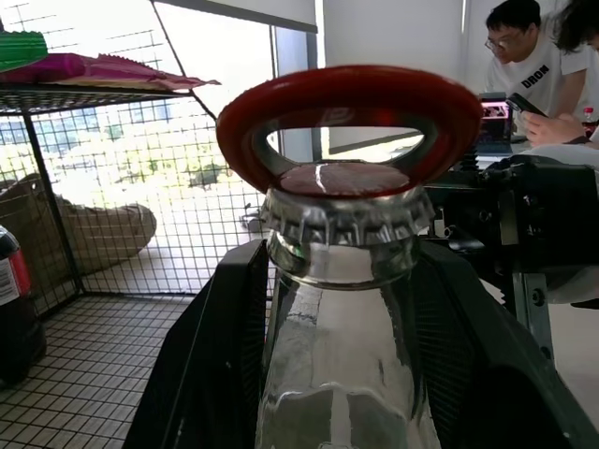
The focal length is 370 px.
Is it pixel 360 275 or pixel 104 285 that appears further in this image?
pixel 104 285

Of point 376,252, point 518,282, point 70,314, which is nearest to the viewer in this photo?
point 376,252

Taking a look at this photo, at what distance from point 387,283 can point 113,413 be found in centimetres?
25.1

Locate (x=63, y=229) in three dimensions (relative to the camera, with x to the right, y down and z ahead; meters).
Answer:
(-0.269, 0.007, 0.415)

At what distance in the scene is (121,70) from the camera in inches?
8.00

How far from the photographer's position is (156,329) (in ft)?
1.117

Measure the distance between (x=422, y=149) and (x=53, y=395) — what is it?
0.316m

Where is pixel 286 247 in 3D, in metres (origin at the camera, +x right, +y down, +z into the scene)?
(-0.003, 0.005, 0.076)

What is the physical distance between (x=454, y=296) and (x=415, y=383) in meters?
0.026

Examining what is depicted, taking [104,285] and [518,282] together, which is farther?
[104,285]

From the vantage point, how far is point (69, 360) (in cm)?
30.4

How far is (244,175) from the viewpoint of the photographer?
0.072m

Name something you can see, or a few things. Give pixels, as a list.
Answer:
- glass bottle (343, 374)
- red bottle opener (348, 126)

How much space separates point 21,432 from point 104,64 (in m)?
0.237

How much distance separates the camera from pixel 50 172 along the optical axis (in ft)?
1.321

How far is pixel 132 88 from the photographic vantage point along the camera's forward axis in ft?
0.815

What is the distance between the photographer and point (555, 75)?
129.3 centimetres

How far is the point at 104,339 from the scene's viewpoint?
330 mm
